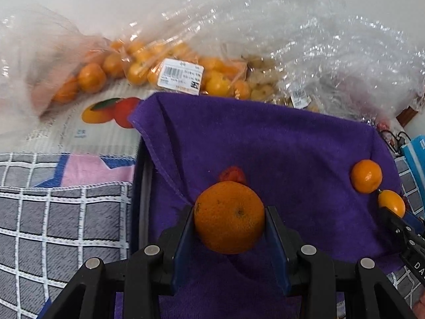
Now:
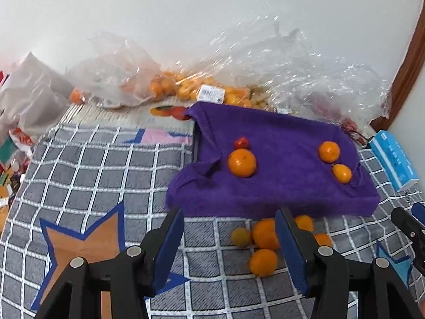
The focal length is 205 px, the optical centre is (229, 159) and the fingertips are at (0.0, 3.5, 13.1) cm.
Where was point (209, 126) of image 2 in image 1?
[172, 141]
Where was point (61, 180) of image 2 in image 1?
out of view
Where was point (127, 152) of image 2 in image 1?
[44, 204]
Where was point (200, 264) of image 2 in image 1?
out of view
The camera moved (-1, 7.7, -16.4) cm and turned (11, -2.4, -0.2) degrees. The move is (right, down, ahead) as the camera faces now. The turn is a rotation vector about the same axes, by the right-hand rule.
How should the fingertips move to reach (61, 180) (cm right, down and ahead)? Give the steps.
Same point in image 1: out of view, so can't triangulate
Depth by eye ≈ 21.9 cm
Right of the camera ≈ -24.4 cm
Down from the camera ≈ 3.0 cm
From the fingertips = (right, down, depth) − fingertips = (-24.4, 3.0, 21.9) − (0.0, 3.5, 13.1) = (-24.4, -0.5, 8.8) cm
If I closed now, would that point be between the fingertips? no
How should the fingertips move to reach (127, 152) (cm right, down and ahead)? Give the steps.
Same point in image 1: (44, 204)
Lens distortion: too large to triangulate
Depth by eye ≈ 28.6 cm
Right of the camera ≈ -15.8 cm
Down from the camera ≈ -1.2 cm
From the fingertips = (right, down, depth) − fingertips = (-15.8, -1.2, 28.6) − (0.0, 3.5, 13.1) = (-15.8, -4.7, 15.5) cm
If I closed now, would that point be between the fingertips? no
